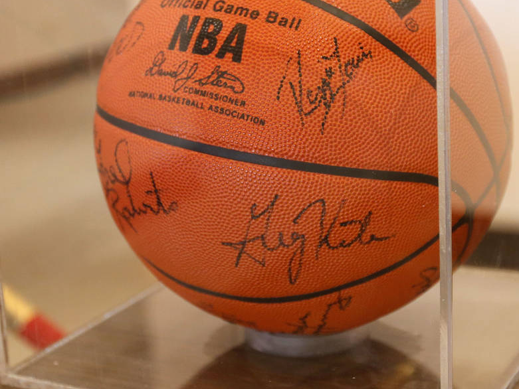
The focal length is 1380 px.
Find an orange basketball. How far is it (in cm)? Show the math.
Pixel: (298, 128)
Endpoints: (100, 175), (505, 77)
Span in the image = √((505 - 100)² + (175 - 77)²) = 417 px
Real span ≈ 22.8 cm
Distance = focal length × real span / span in the image = 1380 × 22.8 / 417 = 75.5 cm
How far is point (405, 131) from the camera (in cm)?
74.0
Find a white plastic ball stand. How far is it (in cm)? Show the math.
Pixel: (304, 342)
Endpoints: (247, 344), (367, 337)
Span in the image = √((367 - 247)² + (344 - 337)²) = 120 px
Real span ≈ 7.5 cm
Distance = focal length × real span / span in the image = 1380 × 7.5 / 120 = 86.2 cm
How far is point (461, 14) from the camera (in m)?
0.750
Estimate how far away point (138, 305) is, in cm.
99.1
